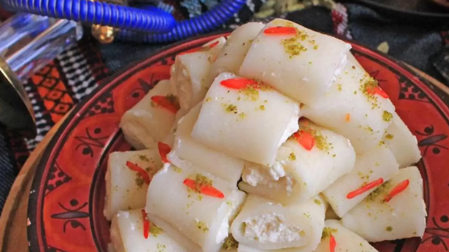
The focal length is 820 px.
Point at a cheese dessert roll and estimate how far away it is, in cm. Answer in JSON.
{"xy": [301, 166], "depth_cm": 45.1}
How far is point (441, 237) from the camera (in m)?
0.48
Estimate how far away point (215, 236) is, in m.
0.46
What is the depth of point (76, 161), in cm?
51.2
